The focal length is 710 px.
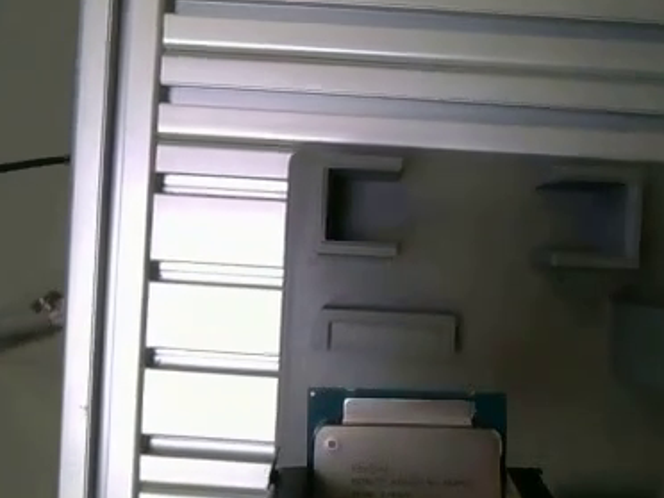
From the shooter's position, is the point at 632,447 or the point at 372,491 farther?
the point at 632,447

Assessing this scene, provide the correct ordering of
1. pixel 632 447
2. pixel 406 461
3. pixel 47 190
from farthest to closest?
pixel 47 190, pixel 632 447, pixel 406 461

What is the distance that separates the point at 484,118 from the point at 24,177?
1.019m

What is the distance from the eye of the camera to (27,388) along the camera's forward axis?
3.794 feet

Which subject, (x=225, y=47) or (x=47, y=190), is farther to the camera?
(x=47, y=190)

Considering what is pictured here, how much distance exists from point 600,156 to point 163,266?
0.661ft

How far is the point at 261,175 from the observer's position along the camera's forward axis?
318mm

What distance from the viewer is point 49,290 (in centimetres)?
115.4

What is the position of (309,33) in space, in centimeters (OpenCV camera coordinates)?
(-1.0, -9.6, 31.8)

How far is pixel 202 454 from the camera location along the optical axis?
31.8 cm

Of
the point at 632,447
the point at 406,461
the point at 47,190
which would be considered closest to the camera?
the point at 406,461

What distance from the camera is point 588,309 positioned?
30.6 centimetres

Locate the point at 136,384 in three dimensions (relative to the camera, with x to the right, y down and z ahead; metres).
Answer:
(-0.088, 0.061, 0.319)

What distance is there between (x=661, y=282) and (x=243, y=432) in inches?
7.77

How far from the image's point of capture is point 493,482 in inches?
6.08

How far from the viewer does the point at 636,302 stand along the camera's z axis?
30.5 cm

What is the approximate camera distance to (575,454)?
0.305 meters

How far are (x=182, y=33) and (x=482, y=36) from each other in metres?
0.133

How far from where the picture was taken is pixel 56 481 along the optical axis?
1.158 meters

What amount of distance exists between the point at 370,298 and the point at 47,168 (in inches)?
38.88

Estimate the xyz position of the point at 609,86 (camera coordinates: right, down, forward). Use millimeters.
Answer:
(123, -72, 312)

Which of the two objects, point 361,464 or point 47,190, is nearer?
point 361,464

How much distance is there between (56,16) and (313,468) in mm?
1177
